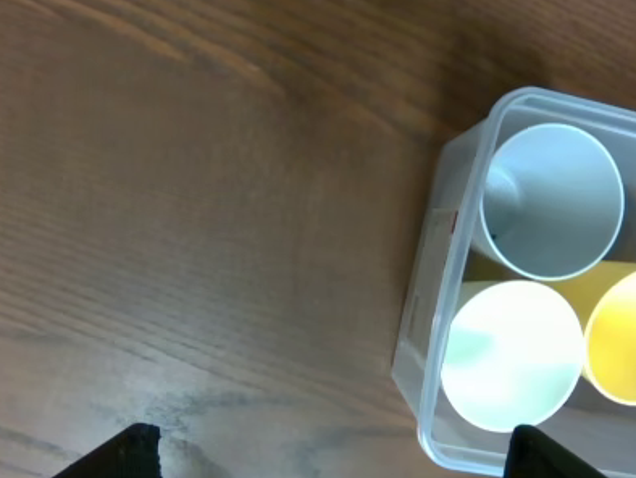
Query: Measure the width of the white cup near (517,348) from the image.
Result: Approx. 0.070 m
